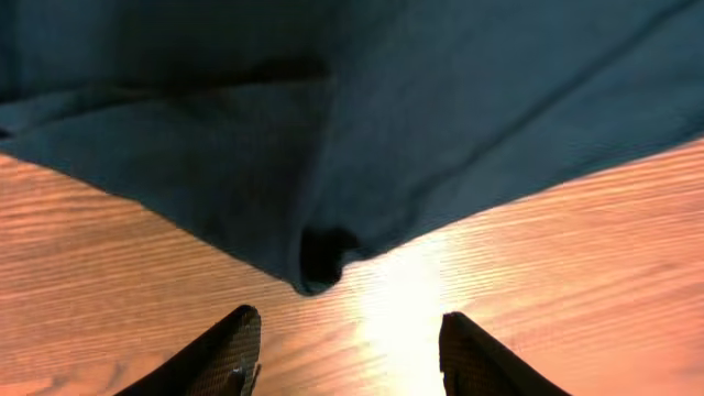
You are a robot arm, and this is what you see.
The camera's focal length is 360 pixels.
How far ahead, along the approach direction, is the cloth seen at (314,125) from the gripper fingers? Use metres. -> 0.073m
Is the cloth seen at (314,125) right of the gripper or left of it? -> left
